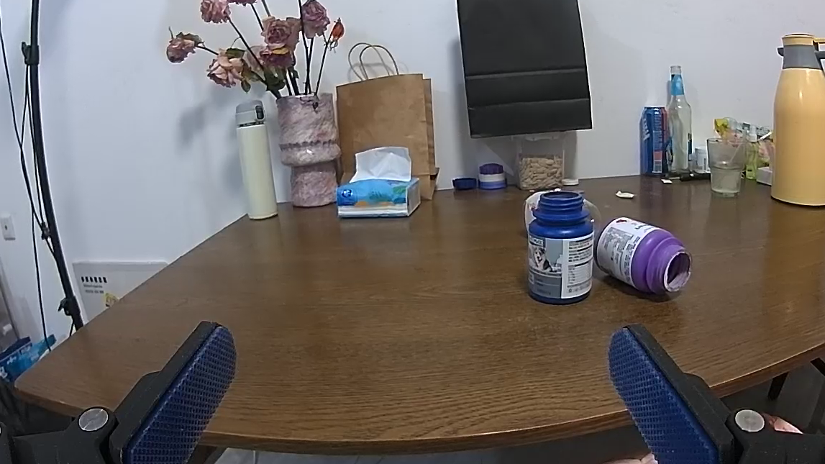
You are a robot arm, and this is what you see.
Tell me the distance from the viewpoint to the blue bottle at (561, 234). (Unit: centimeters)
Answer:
About 37.9 centimeters.
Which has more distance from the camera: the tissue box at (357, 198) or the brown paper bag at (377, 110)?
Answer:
It's the brown paper bag.
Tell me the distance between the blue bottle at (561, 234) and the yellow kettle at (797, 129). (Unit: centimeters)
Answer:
It's about 58.2 centimeters.
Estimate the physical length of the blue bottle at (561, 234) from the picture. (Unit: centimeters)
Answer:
I'd put the blue bottle at (561, 234) at 10.3 centimeters.
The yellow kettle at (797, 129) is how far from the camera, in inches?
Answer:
That's 22.0 inches.
